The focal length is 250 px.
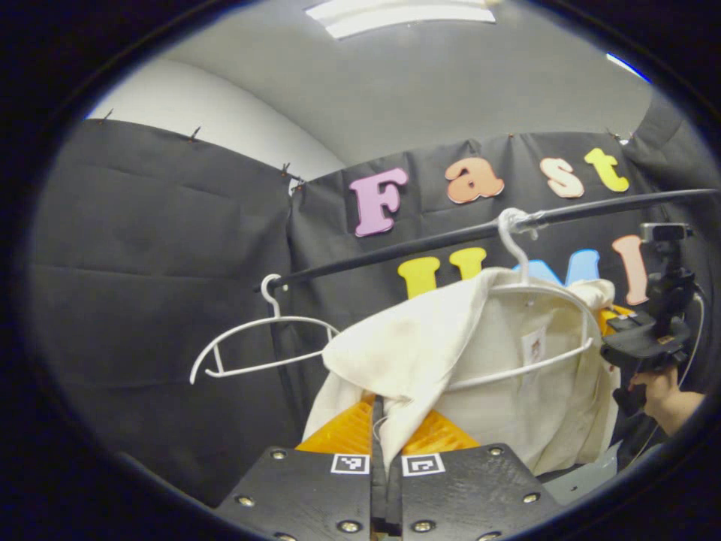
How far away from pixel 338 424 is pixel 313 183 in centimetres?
138.4

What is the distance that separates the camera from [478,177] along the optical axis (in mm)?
848

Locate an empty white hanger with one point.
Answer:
(257, 346)

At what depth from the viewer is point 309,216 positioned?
3.923 ft

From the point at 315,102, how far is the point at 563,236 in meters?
2.295

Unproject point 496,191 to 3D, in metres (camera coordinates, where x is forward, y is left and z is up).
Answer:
(0.788, -0.523, 0.357)

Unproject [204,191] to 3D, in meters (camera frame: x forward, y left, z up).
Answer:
(0.830, 0.686, 0.384)

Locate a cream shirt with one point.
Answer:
(429, 353)

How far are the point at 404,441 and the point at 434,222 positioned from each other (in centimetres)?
92.6

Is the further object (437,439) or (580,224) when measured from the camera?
(580,224)

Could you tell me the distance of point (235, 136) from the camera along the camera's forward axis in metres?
1.303

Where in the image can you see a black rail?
(580, 209)

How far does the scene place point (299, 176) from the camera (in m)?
1.391

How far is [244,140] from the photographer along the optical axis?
1.377 m

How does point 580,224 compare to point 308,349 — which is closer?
point 580,224

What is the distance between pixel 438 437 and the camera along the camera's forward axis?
8.5cm

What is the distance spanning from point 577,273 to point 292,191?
1.459m

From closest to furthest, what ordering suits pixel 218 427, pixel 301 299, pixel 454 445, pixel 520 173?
1. pixel 454 445
2. pixel 218 427
3. pixel 520 173
4. pixel 301 299

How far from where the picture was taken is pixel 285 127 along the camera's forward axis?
1798 mm

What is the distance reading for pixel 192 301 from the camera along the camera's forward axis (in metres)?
0.697
